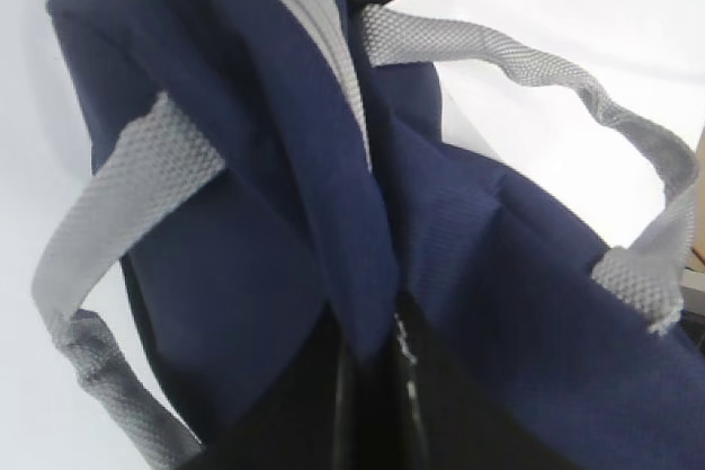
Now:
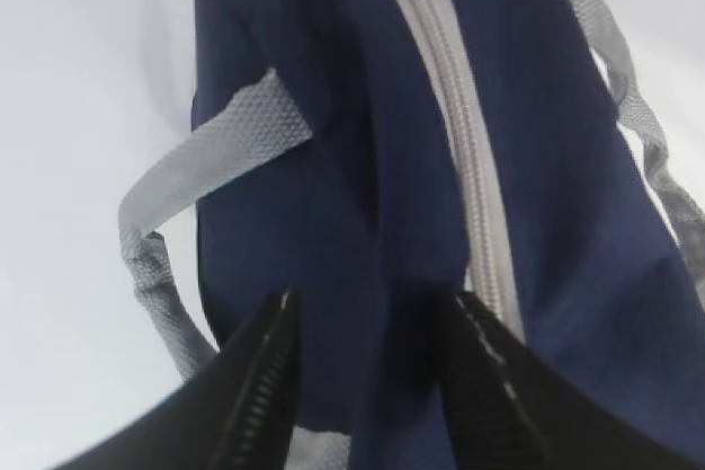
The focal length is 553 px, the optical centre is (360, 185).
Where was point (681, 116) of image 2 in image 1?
[605, 7]
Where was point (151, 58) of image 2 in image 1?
[42, 136]
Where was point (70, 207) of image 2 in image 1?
[9, 318]
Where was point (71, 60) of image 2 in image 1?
out of view
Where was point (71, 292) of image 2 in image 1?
[40, 404]
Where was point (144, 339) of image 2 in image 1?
hidden
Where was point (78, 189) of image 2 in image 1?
[11, 297]
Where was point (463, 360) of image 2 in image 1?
on the gripper
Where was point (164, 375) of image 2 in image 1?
hidden
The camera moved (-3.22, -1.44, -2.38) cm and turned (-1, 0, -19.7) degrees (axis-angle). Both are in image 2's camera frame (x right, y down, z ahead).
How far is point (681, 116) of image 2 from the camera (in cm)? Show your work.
Match in image 1: (605, 7)
Lens distortion: small
With the camera's turn undone = (605, 7) rotated by (1, 0, 19.7) degrees = (654, 90)
Disparity in x = 654 - 681 = -27 px
Pixels from centre = 654 - 360 = 294 px
Depth = (focal length * move right - pixels from centre * move ahead) / disparity = (553 * (-3.22) - 294 * (-2.38)) / (-27) = (-1780.66 - (-699.72)) / (-27) = -1080.94 / (-27) = 40.0 cm
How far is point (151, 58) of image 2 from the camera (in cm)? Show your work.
Match in image 1: (42, 136)
Lens distortion: small
With the camera's turn undone = (42, 136) rotated by (1, 0, 19.7) degrees = (78, 22)
Disparity in x = 78 - 151 = -73 px
Pixels from centre = 78 - 360 = -282 px
Depth = (focal length * move right - pixels from centre * move ahead) / disparity = (553 * (-3.22) - (-282) * (-2.38)) / (-73) = (-1780.66 - 671.16) / (-73) = -2451.82 / (-73) = 33.6 cm
